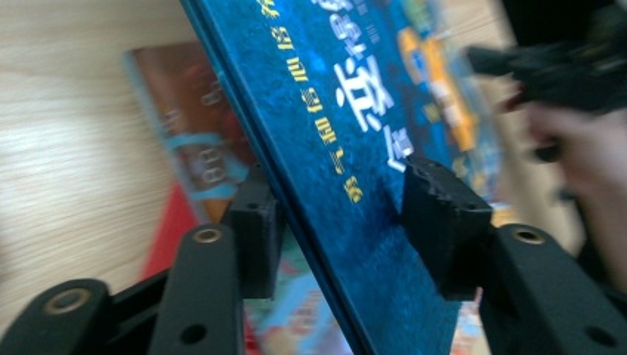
Q1. Tell me the distance from the viewpoint to point (506, 83). In centimeters, please. No need to be exact. Reply in plain English.
A1. The camera is separated from point (506, 83) by 39 cm.

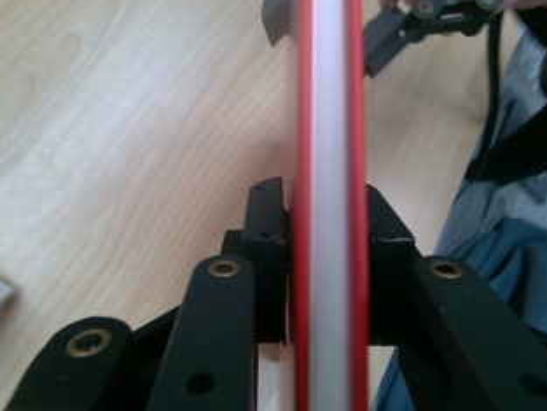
Q2. Tell me the distance from the viewpoint to point (308, 184). In centimeters, please. No need to be exact. Reply in plain English.
A2. The camera is separated from point (308, 184) by 7 cm.

